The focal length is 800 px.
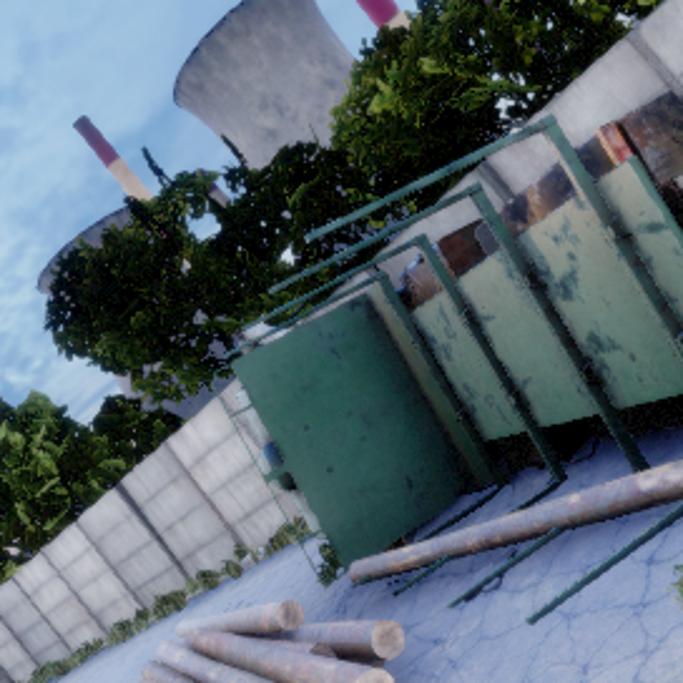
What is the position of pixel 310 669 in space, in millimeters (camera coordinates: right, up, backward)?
(-298, -2946, -7163)

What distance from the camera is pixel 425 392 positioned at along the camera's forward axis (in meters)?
11.8

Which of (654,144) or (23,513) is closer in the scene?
(654,144)

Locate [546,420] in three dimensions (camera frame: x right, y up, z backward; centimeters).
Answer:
(234, -92, -944)

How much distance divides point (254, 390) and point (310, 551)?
618cm

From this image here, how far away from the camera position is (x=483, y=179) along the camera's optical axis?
13542 mm

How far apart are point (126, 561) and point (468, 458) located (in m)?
15.6

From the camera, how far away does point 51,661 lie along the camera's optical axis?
2918 centimetres

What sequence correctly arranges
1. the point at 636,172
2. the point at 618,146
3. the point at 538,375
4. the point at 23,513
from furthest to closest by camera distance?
the point at 23,513, the point at 538,375, the point at 618,146, the point at 636,172

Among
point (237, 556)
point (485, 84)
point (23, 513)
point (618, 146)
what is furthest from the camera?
point (23, 513)

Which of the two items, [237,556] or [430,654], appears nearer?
[430,654]

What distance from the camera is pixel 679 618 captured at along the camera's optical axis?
5.64 metres

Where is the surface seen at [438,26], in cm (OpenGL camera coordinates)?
(172, 573, -1488)

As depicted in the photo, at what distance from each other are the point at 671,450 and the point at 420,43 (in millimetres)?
9386

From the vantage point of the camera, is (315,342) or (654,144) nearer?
(654,144)

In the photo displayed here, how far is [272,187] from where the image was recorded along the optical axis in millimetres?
22277

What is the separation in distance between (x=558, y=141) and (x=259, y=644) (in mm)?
6041

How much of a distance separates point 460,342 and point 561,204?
276cm

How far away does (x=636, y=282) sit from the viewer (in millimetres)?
7002

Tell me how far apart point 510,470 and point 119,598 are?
58.7 ft

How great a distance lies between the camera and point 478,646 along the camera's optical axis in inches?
289

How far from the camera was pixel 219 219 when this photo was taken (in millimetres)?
21429

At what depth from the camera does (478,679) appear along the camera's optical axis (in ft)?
22.3
